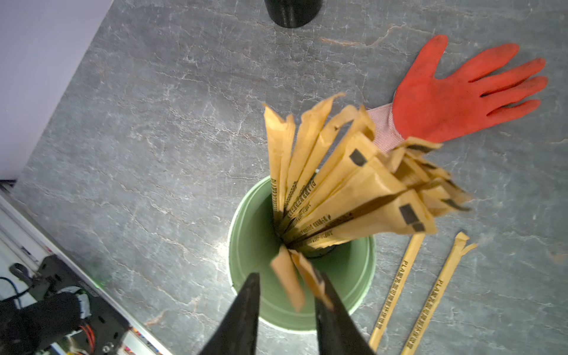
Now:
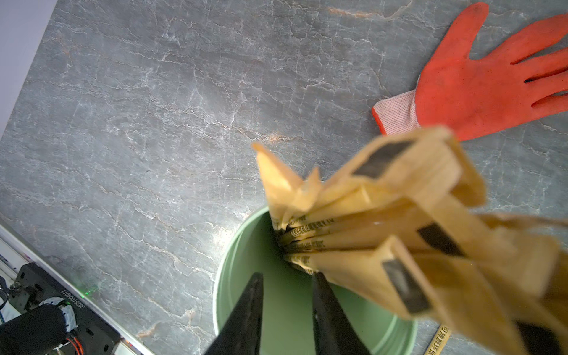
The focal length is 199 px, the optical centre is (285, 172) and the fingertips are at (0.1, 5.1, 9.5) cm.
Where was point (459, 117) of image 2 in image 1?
[429, 125]
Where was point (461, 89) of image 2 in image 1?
[429, 102]
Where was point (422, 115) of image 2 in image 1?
[398, 123]
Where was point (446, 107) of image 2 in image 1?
[418, 116]
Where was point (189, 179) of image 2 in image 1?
[201, 178]
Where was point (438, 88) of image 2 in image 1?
[411, 101]
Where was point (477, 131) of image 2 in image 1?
[444, 136]
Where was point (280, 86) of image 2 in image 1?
[280, 100]
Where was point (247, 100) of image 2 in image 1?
[252, 111]
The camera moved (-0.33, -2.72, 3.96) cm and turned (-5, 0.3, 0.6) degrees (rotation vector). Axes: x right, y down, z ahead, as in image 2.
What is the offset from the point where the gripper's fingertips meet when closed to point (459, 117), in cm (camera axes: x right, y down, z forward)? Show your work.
In image 1: (429, 125)
Lens distortion: small
Without the rotation = (429, 125) rotated by (5, -0.3, -0.6) degrees = (430, 105)
Parallax in x = 430 - 459 = -29 px
Pixels from centre = 430 - 285 = 145 px
Depth = (focal length · move right - pixels from centre · move ahead) / parallax = (199 · (-0.33) - 145 · 3.96) / (-29) = (-65.67 - 574.2) / (-29) = -639.87 / (-29) = 22.1 cm
Right of the camera ≈ 19.3 cm
Down from the camera ≈ -5.7 cm
Offset = (right, down, depth) - fingertips = (19.3, -5.7, 22.1) - (0.1, 5.1, 9.5) = (19.2, -10.8, 12.6) cm
Between the fingers? no
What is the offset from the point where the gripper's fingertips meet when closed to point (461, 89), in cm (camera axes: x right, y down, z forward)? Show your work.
In image 1: (429, 102)
Lens distortion: small
Without the rotation = (429, 102) rotated by (5, -0.3, -0.6) degrees = (432, 81)
Parallax in x = 432 - 461 = -29 px
Pixels from centre = 432 - 285 = 147 px
Depth = (focal length · move right - pixels from centre · move ahead) / parallax = (199 · (-0.33) - 147 · 3.96) / (-29) = (-65.67 - 582.12) / (-29) = -647.79 / (-29) = 22.3 cm
Right of the camera ≈ 19.7 cm
Down from the camera ≈ -8.7 cm
Offset = (right, down, depth) - fingertips = (19.7, -8.7, 22.3) - (0.1, 5.1, 9.5) = (19.6, -13.8, 12.8) cm
Between the fingers? no
